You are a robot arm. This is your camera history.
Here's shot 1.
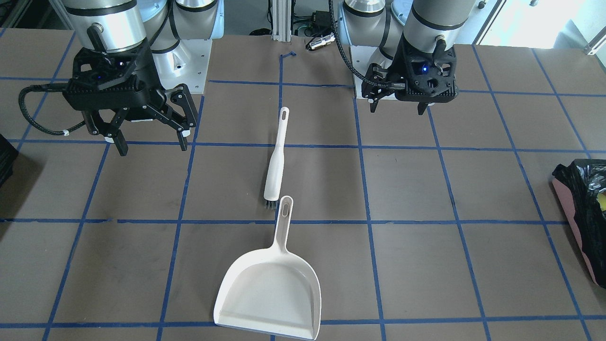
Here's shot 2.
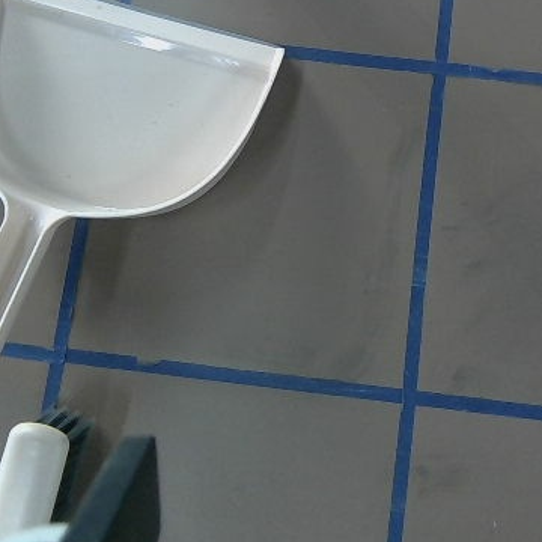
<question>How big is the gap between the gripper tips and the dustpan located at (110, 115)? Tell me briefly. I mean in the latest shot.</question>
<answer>approx 403 mm</answer>
